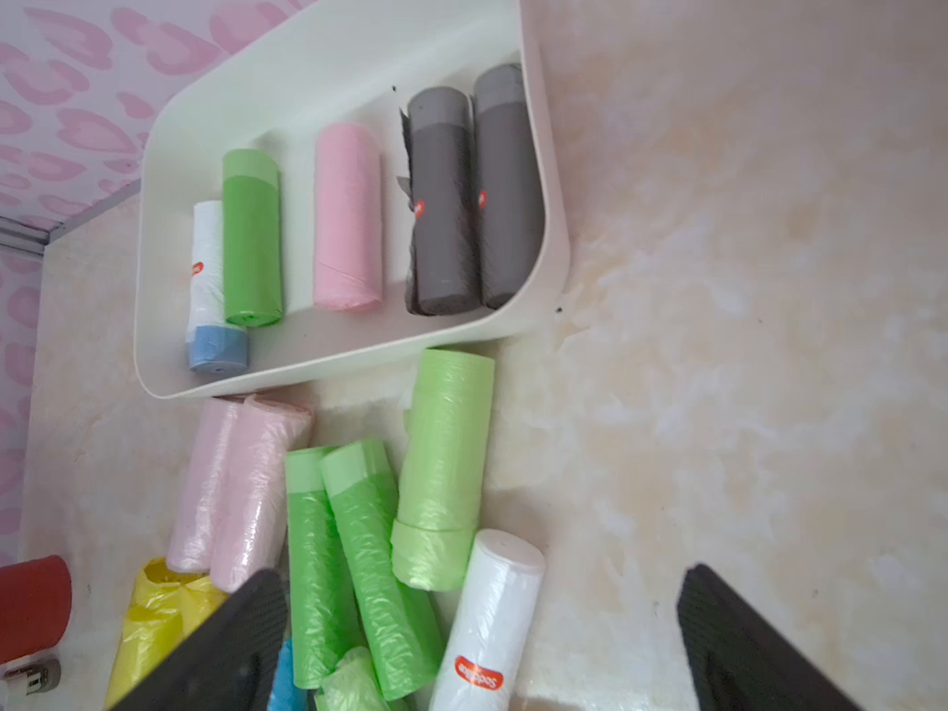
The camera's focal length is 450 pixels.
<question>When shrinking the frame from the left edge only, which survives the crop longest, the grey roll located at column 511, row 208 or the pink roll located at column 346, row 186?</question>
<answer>the grey roll</answer>
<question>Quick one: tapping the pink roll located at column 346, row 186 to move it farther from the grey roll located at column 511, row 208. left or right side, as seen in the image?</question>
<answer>right</answer>
